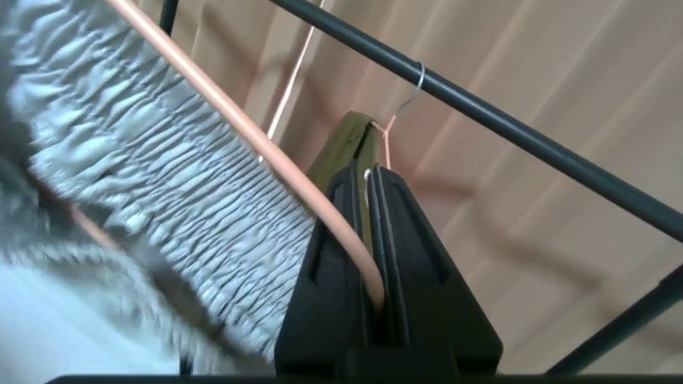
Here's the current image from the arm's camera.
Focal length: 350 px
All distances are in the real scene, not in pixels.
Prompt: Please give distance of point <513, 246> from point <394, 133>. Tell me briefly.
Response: Roughly 0.241 m in a straight line.

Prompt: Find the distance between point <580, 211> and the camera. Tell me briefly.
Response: The depth is 0.448 m.

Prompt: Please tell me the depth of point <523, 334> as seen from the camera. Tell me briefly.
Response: Estimated at 0.547 m.

